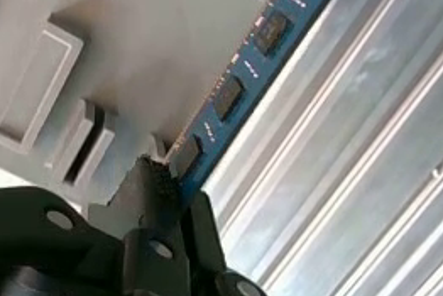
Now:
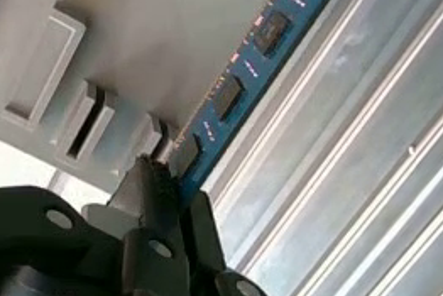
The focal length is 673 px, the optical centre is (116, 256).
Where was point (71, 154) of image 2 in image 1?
[68, 180]
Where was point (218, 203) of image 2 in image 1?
[227, 230]
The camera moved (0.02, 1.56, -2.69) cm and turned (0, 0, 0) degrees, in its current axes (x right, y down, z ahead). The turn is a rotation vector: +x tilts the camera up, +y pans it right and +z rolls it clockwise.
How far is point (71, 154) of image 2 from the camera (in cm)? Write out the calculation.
Same point in image 1: (68, 180)
Lens distortion: small
Corrected for the turn = (68, 180) rotated by (0, 0, 0) degrees = (68, 180)
Disparity in y = 180 − 154 = 26 px
Pixels from centre = 180 − 256 = -76 px
Depth = (focal length × move down − pixels from centre × move ahead) ÷ disparity = (673 × 1.56 − (-76) × (-2.69)) ÷ 26 = (1049.88 − 204.44) ÷ 26 = 845.44 ÷ 26 = 32.5 cm
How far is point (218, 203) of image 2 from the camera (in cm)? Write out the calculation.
Same point in image 1: (227, 230)
Lens distortion: small
Corrected for the turn = (227, 230) rotated by (0, 0, 0) degrees = (227, 230)
Disparity in y = 230 − 203 = 27 px
Pixels from centre = 230 − 256 = -26 px
Depth = (focal length × move down − pixels from centre × move ahead) ÷ disparity = (673 × 1.56 − (-26) × (-2.69)) ÷ 27 = (1049.88 − 69.94) ÷ 27 = 979.94 ÷ 27 = 36.3 cm
